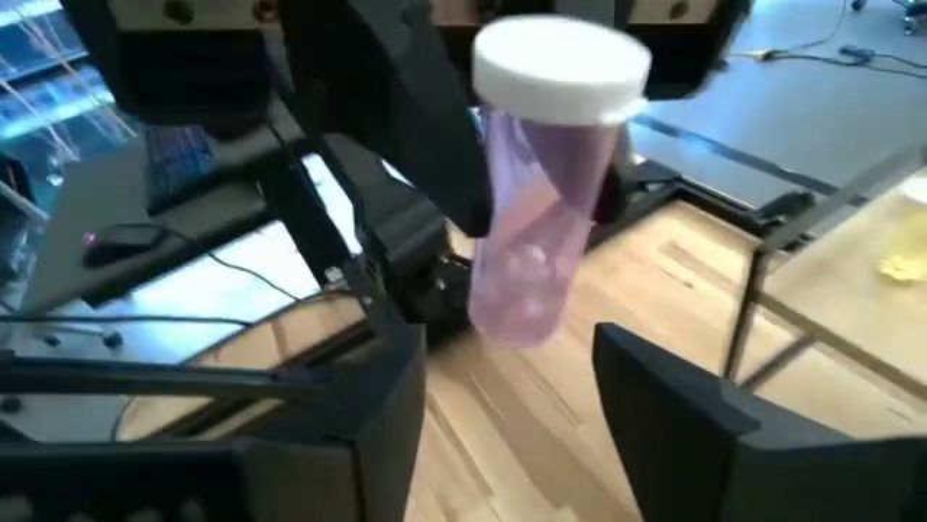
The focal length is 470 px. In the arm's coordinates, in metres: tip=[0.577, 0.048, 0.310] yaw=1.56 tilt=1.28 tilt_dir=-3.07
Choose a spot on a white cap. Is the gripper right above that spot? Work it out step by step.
White cap: pixel (577, 86)
Going straight down, the gripper lands at: (517, 341)
Offset right in the picture ~ 0.019 m
Offset up in the picture ~ -0.002 m
Picture right, in the arm's axes = (cos(yaw), sin(yaw)) = (cos(1.56), sin(1.56)) = (0.011, 1.000)
Picture up, in the arm's axes = (-sin(yaw), cos(yaw)) = (-1.000, 0.011)
Move = offset right * picture right + offset up * picture up = 0.019 * (0.011, 1.000) + (-0.002) * (-1.000, 0.011) = (0.002, 0.019) m
New position = tip + move = (0.577, 0.048) + (0.002, 0.019) = (0.579, 0.067) m
Distance to move = sqrt(0.002**2 + 0.019**2) = 0.019 m
Lined up (within 0.02 m)? 0.019 < 0.02, so yes
